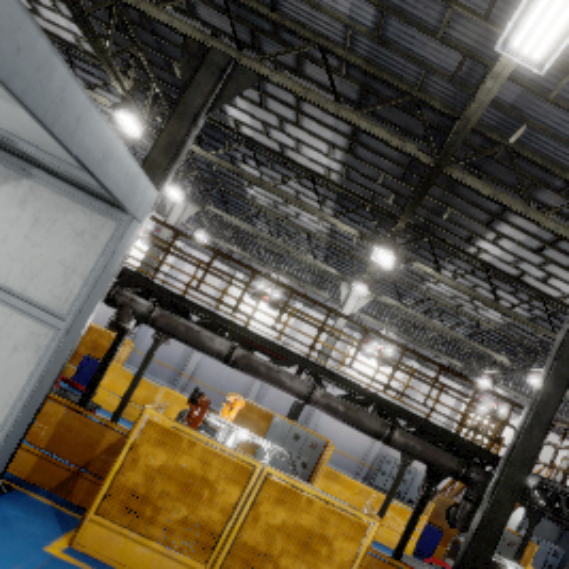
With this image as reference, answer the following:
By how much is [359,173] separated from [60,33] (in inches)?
362

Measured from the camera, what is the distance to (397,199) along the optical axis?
18318 mm

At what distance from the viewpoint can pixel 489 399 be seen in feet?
131

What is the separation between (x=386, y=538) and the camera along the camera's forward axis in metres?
22.6

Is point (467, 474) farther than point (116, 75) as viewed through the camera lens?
No

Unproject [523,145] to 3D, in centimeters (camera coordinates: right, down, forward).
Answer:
(434, -248, 1190)

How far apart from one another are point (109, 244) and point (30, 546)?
5718 mm

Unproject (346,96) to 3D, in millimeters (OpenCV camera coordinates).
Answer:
(1356, -3791, 14076)

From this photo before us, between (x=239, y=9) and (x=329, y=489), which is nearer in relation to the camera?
(x=239, y=9)

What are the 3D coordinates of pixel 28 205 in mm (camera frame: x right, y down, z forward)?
(-2078, -639, 6144)

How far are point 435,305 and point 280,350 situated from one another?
12356 mm

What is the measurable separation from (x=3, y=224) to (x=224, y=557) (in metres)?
6.44

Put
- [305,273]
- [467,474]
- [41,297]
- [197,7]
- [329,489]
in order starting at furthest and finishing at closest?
[305,273], [329,489], [467,474], [197,7], [41,297]

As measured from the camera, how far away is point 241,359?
15.6m

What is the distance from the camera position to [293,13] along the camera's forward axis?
39.8 ft

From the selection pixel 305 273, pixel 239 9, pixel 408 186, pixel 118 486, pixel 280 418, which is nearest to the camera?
pixel 118 486

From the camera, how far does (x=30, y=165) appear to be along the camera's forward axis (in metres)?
6.14

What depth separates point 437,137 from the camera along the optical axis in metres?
13.5

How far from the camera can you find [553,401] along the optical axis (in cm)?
1107

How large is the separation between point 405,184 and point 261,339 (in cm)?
520

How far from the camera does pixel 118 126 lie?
27.1 m

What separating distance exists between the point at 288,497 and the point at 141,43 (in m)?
11.9
